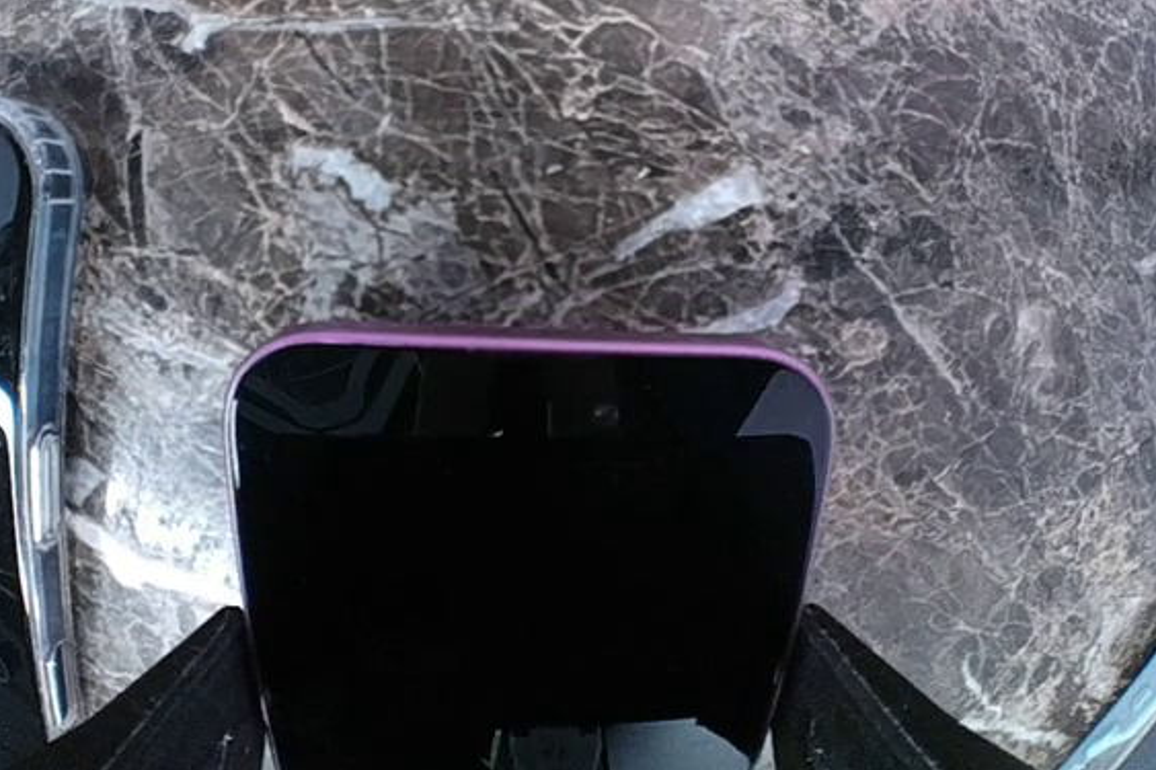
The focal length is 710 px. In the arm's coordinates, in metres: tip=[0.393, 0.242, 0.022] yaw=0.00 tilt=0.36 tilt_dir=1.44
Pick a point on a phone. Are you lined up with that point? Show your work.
Phone: at (524, 549)
Going straight down, the gripper lands at: (519, 653)
Gap right in the image ≈ 0.001 m
Gap up in the image ≈ 0.021 m
Image right, in the arm's axes = (cos(yaw), sin(yaw)) = (cos(0.00), sin(0.00)) = (1.000, 0.000)
Image up, in the arm's axes = (-sin(yaw), cos(yaw)) = (0.000, 1.000)
Move = gap right × image right + gap up × image up = 0.001 × (1.000, 0.000) + 0.021 × (0.000, 1.000) = (0.001, 0.021) m
Target = tip + move = (0.393, 0.242) + (0.001, 0.021) = (0.394, 0.263) m
Distance to move = √(0.001² + 0.021²) = 0.021 m
Lined up (within 0.02 m)? 0.021 ≥ 0.02, so no
